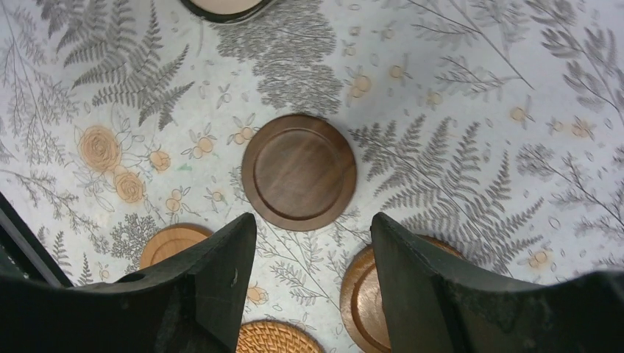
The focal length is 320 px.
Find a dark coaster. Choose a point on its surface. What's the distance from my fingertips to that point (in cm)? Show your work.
Where the fingertips would meet: pixel (313, 219), depth ≈ 14.9 cm
Dark coaster: pixel (297, 158), depth ≈ 24.2 cm
Forward = object depth − fingertip depth = 24.2 − 14.9 = 9.3 cm
Right of the fingertips ≈ -1.2 cm
Down from the fingertips ≈ -3.5 cm
Distance = √(forward² + right² + down²) = √(9.3² + (-1.2)² + (-3.5)²) = 10.0 cm
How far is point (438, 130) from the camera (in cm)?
22.8
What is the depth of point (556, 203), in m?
0.22
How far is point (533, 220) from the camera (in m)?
0.23
